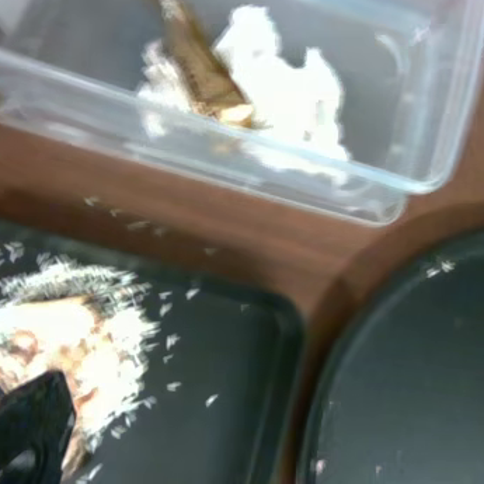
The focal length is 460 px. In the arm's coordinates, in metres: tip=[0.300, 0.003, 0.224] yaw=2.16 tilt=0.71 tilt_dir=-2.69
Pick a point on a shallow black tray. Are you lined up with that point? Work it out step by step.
Shallow black tray: pixel (256, 358)
Spot straight below the gripper: (257, 359)
Error right in the image ≈ -0.002 m
Error up in the image ≈ 0.001 m
Image right, in the arm's axes = (cos(yaw), sin(yaw)) = (cos(2.16), sin(2.16)) = (-0.556, 0.831)
Image up, in the arm's axes = (-sin(yaw), cos(yaw)) = (-0.831, -0.556)
Move = error right · image right + error up · image up = -0.002 · (-0.556, 0.831) + 0.001 · (-0.831, -0.556) = (0.000, -0.002) m
New position = tip + move = (0.300, 0.003) + (0.000, -0.002) = (0.300, 0.001) m
Distance to move = √(0.000² + (-0.002)²) = 0.002 m
Lined up (within 0.02 m)? 0.002 < 0.02, so yes
